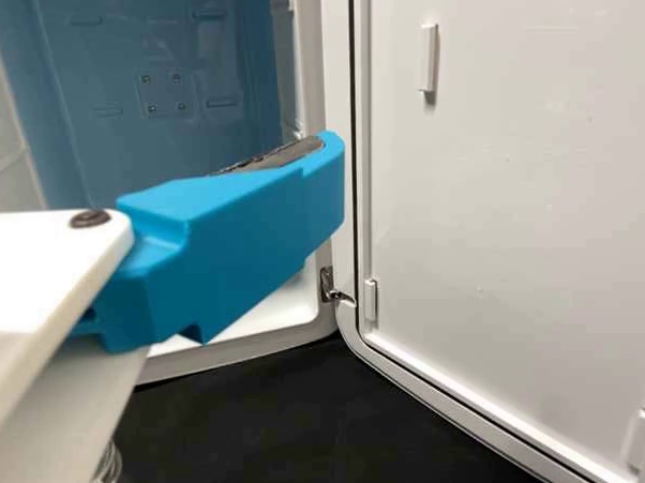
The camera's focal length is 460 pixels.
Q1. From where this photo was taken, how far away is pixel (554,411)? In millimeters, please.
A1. 264 mm

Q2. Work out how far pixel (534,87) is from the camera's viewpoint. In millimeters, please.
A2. 219 mm

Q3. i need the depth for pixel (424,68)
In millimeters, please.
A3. 257 mm

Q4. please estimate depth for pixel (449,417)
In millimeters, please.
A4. 328 mm

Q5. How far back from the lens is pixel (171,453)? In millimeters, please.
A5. 330 mm

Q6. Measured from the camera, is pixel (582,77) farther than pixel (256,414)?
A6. no

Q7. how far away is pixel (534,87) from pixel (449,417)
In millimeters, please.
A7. 224 mm

